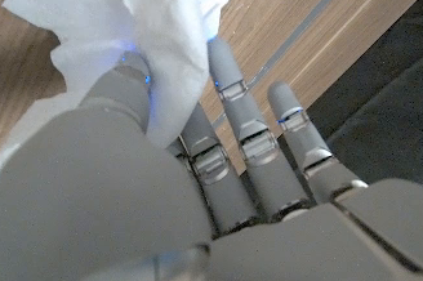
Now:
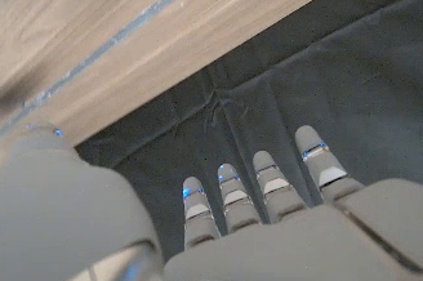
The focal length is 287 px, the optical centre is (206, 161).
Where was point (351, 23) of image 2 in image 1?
[380, 91]
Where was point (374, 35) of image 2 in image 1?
[408, 94]
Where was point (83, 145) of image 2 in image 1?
hidden
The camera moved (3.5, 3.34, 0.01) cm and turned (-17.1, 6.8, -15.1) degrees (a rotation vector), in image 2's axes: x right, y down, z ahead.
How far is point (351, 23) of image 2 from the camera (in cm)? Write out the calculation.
Match in image 1: (380, 91)
Lens distortion: small, but non-square pixels can throw off triangulation
Depth by eye ≈ 49.2 cm
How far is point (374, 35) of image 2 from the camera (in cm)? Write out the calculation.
Match in image 1: (408, 94)
Lens distortion: small, but non-square pixels can throw off triangulation
Depth by eye ≈ 48.0 cm
